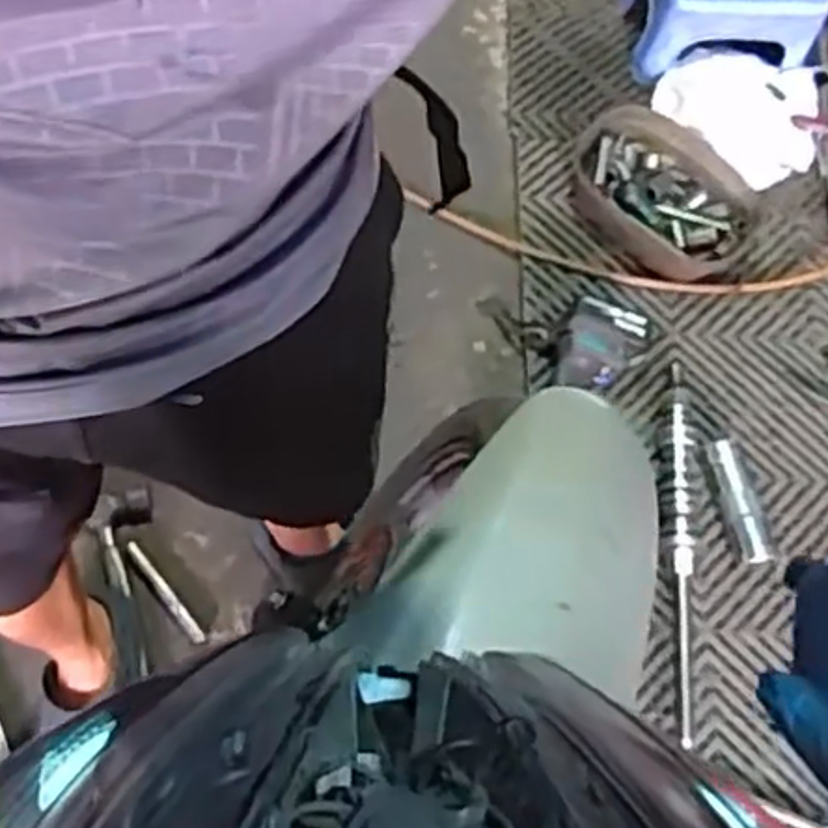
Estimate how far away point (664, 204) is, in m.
1.52
